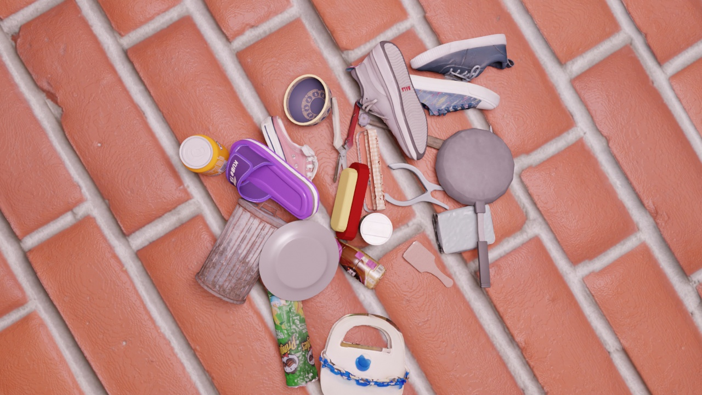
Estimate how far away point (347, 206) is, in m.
1.089
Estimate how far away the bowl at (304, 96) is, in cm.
112.3
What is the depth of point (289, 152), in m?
1.052
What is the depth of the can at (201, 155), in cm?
108.1
